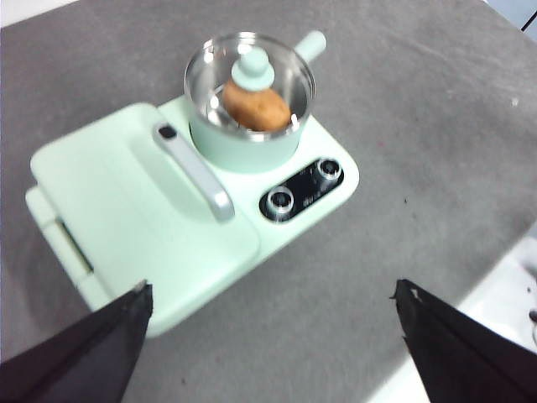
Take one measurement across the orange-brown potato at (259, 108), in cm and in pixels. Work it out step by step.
Real size: about 8.3 cm
Edge pixels: (223, 100), (290, 116)
Size in pixels = sqrt((290 - 223)^2 + (116 - 100)^2) = 69 px
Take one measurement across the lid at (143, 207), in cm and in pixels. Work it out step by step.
Real size: about 25.3 cm
Edge pixels: (86, 127), (207, 298)
Size in pixels = sqrt((207 - 86)^2 + (298 - 127)^2) = 209 px
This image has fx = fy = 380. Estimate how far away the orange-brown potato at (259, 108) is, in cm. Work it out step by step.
Depth = focal length * real size / size in pixels = 380 * 8.3 / 69 = 45.7 cm
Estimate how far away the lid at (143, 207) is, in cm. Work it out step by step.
Depth = focal length * real size / size in pixels = 380 * 25.3 / 209 = 46.0 cm
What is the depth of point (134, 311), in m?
0.11
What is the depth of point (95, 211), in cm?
42.0
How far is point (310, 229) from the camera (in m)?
0.54
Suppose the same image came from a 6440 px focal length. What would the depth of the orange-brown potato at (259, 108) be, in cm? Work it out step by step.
Depth = focal length * real size / size in pixels = 6440 * 8.3 / 69 = 774.7 cm
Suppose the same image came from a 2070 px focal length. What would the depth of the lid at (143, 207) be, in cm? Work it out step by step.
Depth = focal length * real size / size in pixels = 2070 * 25.3 / 209 = 250.6 cm
